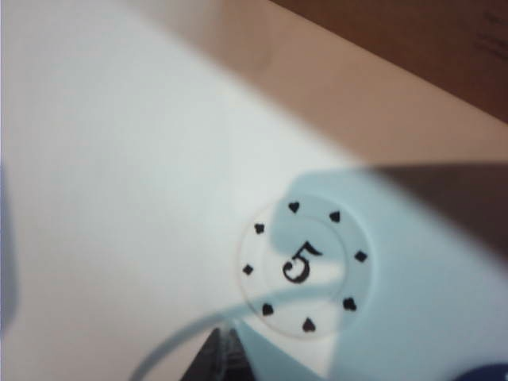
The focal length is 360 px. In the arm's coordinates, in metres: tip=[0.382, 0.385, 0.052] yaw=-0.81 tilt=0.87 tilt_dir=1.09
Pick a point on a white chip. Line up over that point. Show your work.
White chip: pixel (305, 267)
Spot straight below the gripper: (239, 326)
Error right in the image ≈ 0.020 m
Error up in the image ≈ 0.017 m
Image right, in the arm's axes = (cos(yaw), sin(yaw)) = (cos(-0.81), sin(-0.81)) = (0.689, -0.724)
Image up, in the arm's axes = (-sin(yaw), cos(yaw)) = (0.724, 0.689)
Move = error right * image right + error up * image up = 0.020 * (0.689, -0.724) + 0.017 * (0.724, 0.689) = (0.026, -0.003) m
New position = tip + move = (0.382, 0.385) + (0.026, -0.003) = (0.408, 0.382) m
Distance to move = sqrt(0.026^2 + (-0.003)^2) = 0.026 m
Already lined up (within 0.02 m)? 0.026 >= 0.02, so no
